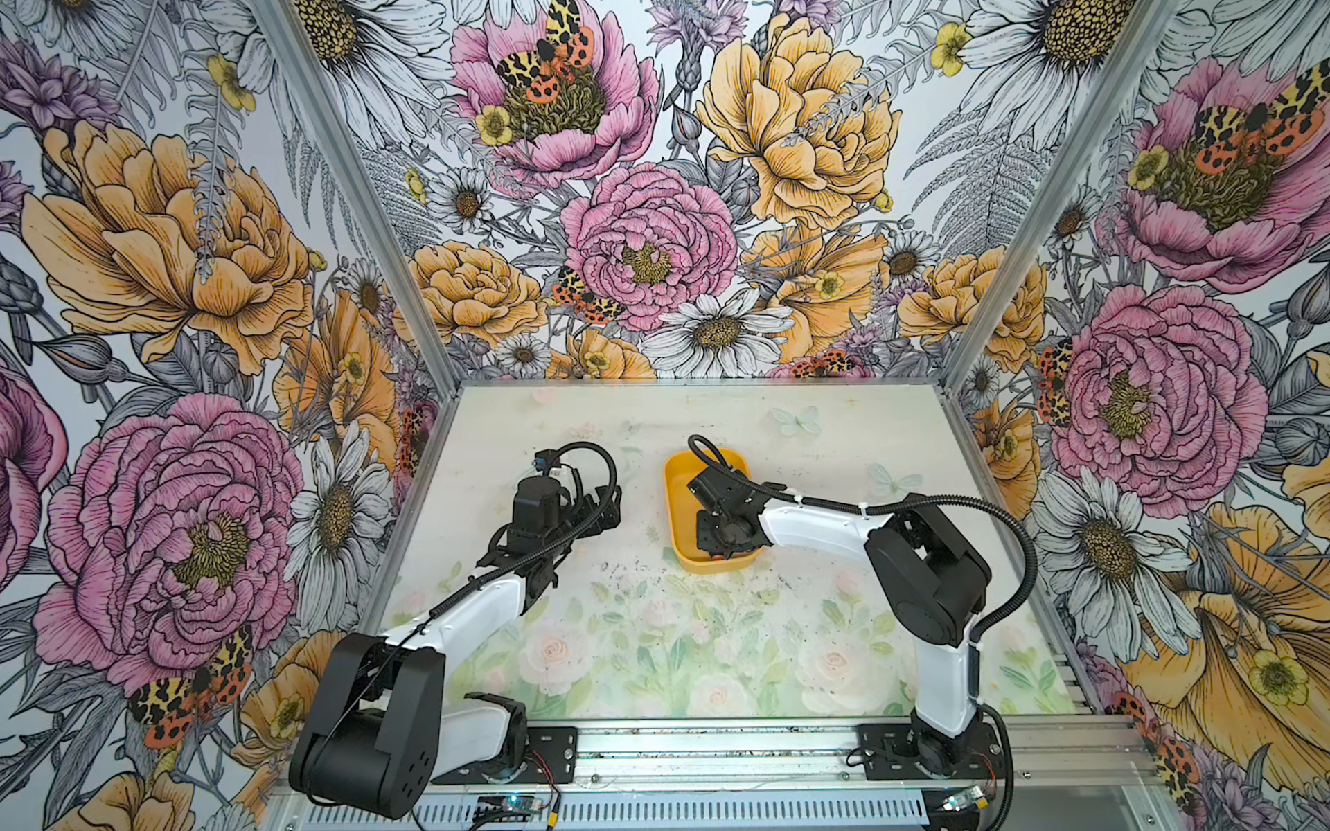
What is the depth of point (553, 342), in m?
1.20
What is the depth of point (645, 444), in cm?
113.7
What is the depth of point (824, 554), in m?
0.98
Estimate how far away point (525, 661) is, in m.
0.84
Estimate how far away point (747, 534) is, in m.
0.71
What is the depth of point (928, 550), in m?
0.57
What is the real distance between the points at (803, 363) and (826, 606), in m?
0.58
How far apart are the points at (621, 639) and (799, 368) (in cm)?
74.2
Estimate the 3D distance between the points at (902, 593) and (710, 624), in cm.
42.8
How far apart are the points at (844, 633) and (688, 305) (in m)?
0.70
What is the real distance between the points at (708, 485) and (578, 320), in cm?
56.2
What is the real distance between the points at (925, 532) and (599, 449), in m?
0.42
